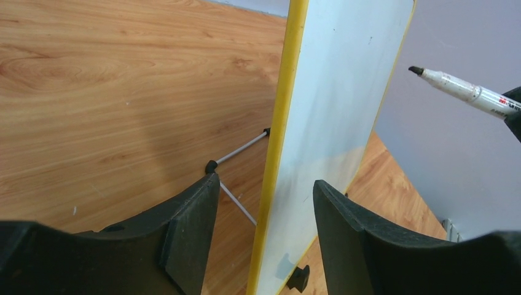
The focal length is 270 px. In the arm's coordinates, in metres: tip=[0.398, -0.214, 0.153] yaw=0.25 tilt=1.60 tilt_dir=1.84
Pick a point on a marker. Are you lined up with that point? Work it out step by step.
Marker: at (487, 101)
Where the gripper would land if lowered straight down: (263, 183)
Error right in the picture: about 0.060 m
Error up in the picture: about 0.018 m
Picture right, in the arm's axes = (cos(yaw), sin(yaw)) = (cos(0.25), sin(0.25)) = (0.969, 0.247)
Picture up, in the arm's axes = (-sin(yaw), cos(yaw)) = (-0.247, 0.969)
Move = error right * picture right + error up * picture up = 0.060 * (0.969, 0.247) + 0.018 * (-0.247, 0.969) = (0.054, 0.032) m
Target = tip + move = (0.398, -0.214) + (0.054, 0.032) = (0.452, -0.182) m
Distance to move = sqrt(0.054^2 + 0.032^2) = 0.063 m
Lined up (within 0.02 m)? 0.063 >= 0.02, so no
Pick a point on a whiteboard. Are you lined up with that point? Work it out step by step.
Whiteboard: at (344, 34)
Where the gripper would land if lowered straight down: (263, 183)
Error right in the picture: about 0.005 m
Error up in the picture: about 0.067 m
Picture right, in the arm's axes = (cos(yaw), sin(yaw)) = (cos(0.25), sin(0.25)) = (0.969, 0.247)
Picture up, in the arm's axes = (-sin(yaw), cos(yaw)) = (-0.247, 0.969)
Move = error right * picture right + error up * picture up = 0.005 * (0.969, 0.247) + 0.067 * (-0.247, 0.969) = (-0.012, 0.066) m
Target = tip + move = (0.398, -0.214) + (-0.012, 0.066) = (0.386, -0.148) m
Distance to move = sqrt((-0.012)^2 + 0.066^2) = 0.067 m
Lined up (within 0.02 m)? 0.067 >= 0.02, so no
